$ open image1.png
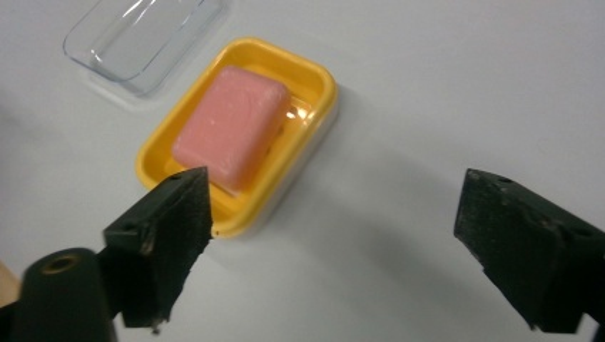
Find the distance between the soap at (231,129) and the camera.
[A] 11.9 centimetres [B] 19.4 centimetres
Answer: B
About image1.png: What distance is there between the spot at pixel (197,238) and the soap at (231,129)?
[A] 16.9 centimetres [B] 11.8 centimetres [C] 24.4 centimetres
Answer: B
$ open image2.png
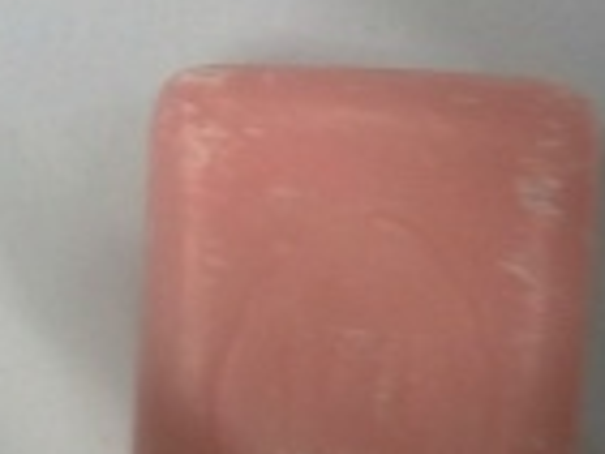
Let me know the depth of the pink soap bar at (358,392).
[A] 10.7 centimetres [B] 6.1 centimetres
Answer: A
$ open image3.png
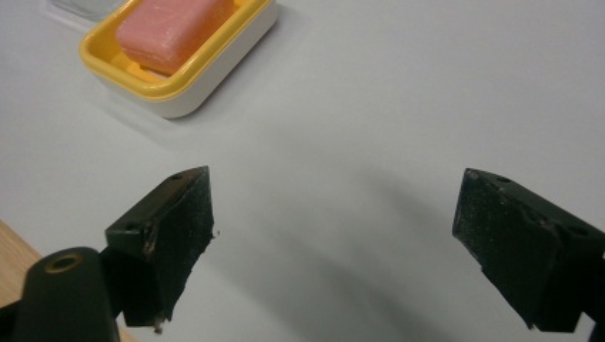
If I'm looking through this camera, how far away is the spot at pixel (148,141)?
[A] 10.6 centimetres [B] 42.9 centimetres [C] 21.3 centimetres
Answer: C
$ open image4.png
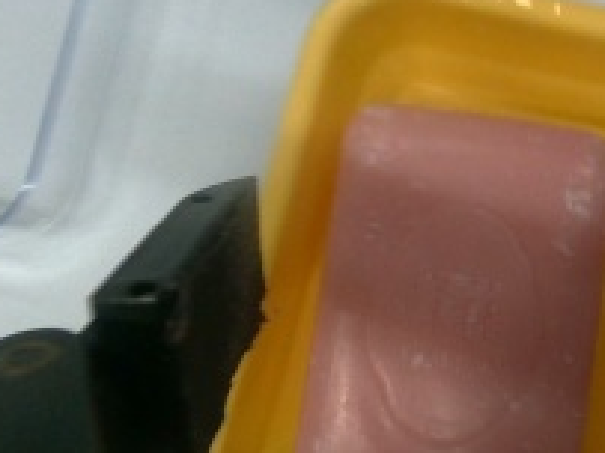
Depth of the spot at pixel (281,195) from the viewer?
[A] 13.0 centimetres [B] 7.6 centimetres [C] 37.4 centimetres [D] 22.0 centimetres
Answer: A
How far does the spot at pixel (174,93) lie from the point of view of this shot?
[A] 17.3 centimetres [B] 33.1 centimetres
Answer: A
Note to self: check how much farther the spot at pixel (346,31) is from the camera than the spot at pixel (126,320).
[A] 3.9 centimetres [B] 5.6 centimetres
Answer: B
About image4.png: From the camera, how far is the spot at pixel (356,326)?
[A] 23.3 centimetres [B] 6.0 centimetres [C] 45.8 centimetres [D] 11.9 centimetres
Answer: D
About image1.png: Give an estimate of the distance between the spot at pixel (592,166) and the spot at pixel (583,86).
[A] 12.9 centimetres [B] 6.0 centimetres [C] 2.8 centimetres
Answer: B
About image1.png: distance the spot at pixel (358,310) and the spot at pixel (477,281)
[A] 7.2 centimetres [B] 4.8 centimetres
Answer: A
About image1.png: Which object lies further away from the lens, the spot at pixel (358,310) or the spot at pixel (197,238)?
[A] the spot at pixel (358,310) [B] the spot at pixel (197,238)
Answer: A
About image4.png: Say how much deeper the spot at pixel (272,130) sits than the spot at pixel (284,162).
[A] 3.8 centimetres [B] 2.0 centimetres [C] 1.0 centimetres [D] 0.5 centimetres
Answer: A
